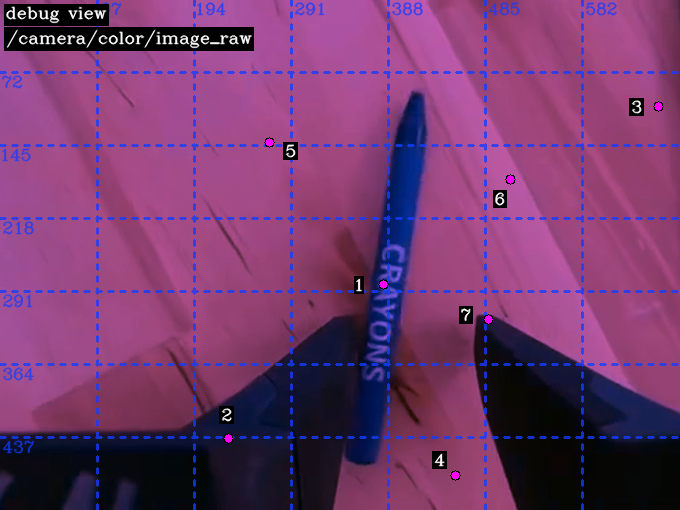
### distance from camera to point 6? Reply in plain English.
Its depth is about 10.9 cm.

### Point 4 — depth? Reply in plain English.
Approximately 10.8 cm.

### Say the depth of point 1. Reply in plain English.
I'd say 10.4 cm.

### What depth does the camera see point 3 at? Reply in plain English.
About 10.8 cm.

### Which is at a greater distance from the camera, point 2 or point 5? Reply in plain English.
Point 5, I'd say.

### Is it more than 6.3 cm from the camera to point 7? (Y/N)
Y.

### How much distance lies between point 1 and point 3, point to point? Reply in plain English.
It comes to 8.3 cm.

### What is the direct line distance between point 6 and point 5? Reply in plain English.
My estimate is 5.9 cm.

